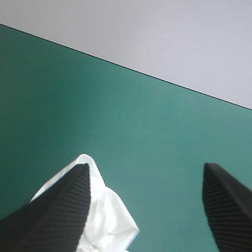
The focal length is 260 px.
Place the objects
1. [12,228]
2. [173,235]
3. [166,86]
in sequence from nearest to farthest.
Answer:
[12,228]
[173,235]
[166,86]

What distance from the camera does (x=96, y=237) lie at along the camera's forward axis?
34.5 cm

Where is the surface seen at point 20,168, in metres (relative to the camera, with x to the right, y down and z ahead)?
(-0.146, 0.058, 0.376)

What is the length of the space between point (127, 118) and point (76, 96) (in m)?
0.09

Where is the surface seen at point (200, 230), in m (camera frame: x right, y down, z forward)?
(0.104, 0.146, 0.368)

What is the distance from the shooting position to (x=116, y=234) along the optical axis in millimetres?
350

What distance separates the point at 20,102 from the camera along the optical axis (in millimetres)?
419

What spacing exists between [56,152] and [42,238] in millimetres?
328

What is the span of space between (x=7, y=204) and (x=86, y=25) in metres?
0.35

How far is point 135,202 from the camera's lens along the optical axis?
14.74 inches

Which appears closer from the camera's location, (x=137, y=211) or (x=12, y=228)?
(x=12, y=228)

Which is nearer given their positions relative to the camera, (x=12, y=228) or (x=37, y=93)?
(x=12, y=228)

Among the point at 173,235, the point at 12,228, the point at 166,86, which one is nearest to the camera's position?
the point at 12,228

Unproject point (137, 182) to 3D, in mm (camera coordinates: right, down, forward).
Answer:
(18, 83, 387)

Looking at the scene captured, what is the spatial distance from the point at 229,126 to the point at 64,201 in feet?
1.35

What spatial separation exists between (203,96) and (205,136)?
83 mm

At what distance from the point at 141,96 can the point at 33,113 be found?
177 mm

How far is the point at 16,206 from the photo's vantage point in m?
0.35

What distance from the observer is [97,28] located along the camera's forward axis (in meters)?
0.51

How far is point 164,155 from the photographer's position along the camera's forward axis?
41.0cm

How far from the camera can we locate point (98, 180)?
0.37m

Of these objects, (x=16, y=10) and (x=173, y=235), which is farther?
(x=16, y=10)

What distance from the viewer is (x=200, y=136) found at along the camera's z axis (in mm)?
434
